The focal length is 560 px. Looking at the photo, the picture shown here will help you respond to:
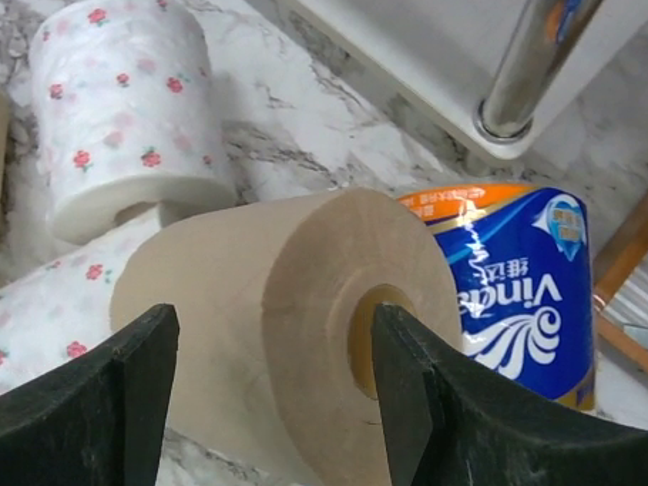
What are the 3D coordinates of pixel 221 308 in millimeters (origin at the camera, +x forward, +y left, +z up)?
(179, 33, -21)

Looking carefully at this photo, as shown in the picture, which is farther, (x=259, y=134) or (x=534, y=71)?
(x=259, y=134)

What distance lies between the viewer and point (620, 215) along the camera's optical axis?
13.81 inches

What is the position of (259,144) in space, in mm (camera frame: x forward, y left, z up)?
(382, 44, 67)

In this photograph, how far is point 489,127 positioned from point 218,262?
17.6cm

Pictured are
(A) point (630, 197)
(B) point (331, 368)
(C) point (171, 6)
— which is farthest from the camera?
(A) point (630, 197)

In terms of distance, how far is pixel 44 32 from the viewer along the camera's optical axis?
0.308m

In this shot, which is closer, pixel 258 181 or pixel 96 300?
pixel 96 300

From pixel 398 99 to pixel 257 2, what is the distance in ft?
0.421

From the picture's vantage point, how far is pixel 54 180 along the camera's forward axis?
289 mm

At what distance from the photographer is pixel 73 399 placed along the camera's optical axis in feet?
0.270

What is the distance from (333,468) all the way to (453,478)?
112mm

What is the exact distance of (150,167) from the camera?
27.8cm

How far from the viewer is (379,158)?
37.2cm

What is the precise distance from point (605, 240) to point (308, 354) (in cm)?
24.9

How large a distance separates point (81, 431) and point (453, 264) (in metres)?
0.199

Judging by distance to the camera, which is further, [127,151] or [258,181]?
[258,181]

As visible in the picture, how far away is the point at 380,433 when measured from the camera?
0.198 meters

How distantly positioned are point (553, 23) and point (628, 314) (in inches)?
7.86

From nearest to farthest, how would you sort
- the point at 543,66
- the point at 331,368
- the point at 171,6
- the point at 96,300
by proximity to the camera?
the point at 331,368 < the point at 543,66 < the point at 96,300 < the point at 171,6

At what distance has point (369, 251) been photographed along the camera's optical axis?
0.201m

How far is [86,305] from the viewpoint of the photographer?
266mm

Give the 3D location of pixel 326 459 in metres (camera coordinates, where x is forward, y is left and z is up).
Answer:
(0.180, -0.001, -0.070)
